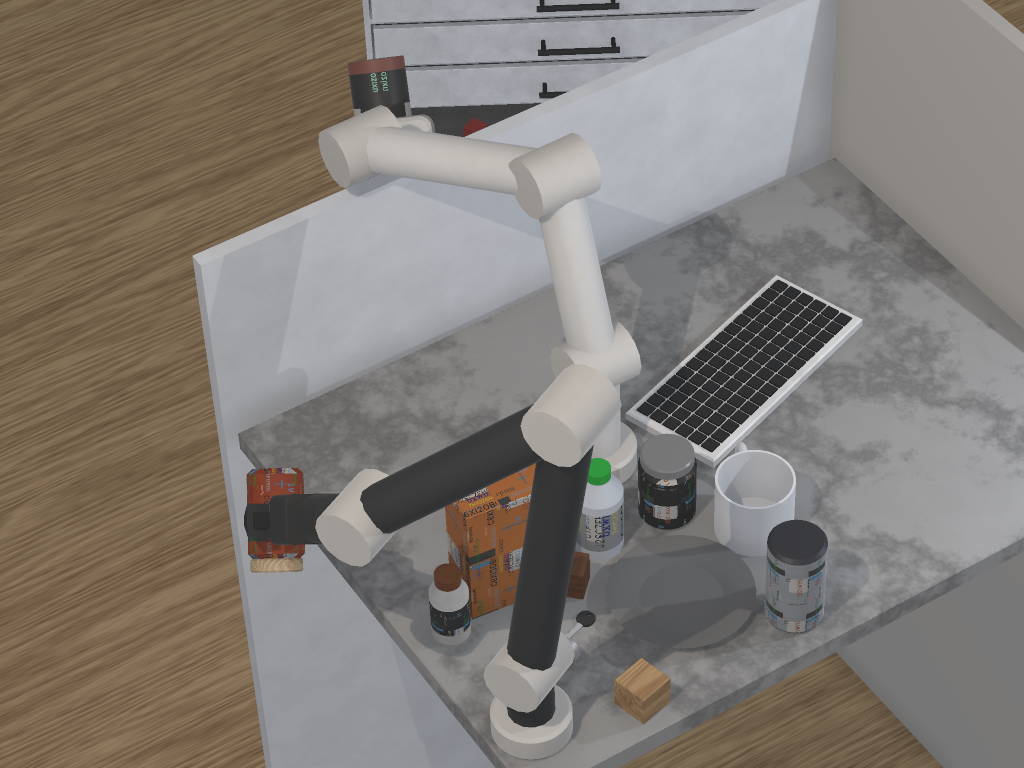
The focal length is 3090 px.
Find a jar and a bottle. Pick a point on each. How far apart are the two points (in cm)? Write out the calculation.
Jar: at (667, 481), depth ≈ 347.9 cm
Bottle: at (449, 605), depth ≈ 338.1 cm
Gap in the image plane ≈ 27.7 cm
Depth gap = 347.9 − 338.1 = 9.8 cm
Straight-line distance = √(gap in the image plane² + depth gap²) = √(27.7² + 9.8²) = 29.4 cm
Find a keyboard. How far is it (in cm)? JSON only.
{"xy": [745, 369], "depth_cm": 369.5}
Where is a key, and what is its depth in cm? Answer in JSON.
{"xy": [582, 622], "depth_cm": 344.1}
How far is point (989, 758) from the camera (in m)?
4.30
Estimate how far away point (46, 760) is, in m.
4.50
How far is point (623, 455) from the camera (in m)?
3.58
